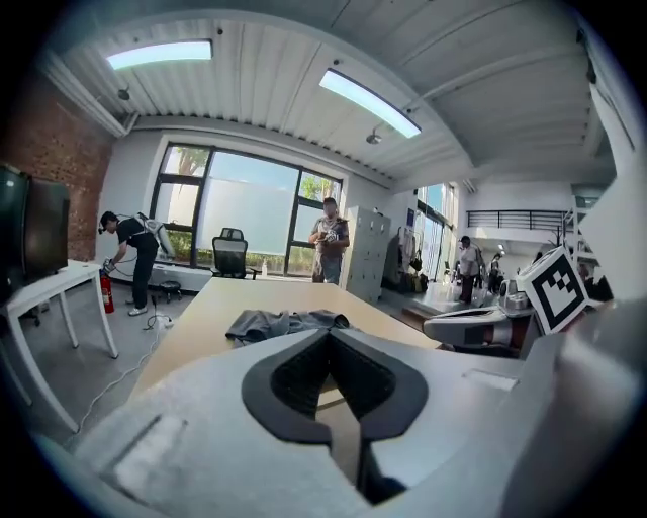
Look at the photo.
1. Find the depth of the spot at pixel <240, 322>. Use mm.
About 483 millimetres.
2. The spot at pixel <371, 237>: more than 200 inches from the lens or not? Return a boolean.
False
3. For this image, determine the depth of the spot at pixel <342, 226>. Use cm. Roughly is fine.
About 197 centimetres.
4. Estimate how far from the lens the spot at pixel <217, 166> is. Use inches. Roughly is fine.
About 83 inches.
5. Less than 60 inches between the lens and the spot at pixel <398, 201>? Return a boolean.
False
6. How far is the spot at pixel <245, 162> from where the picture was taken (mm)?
About 2295 millimetres.
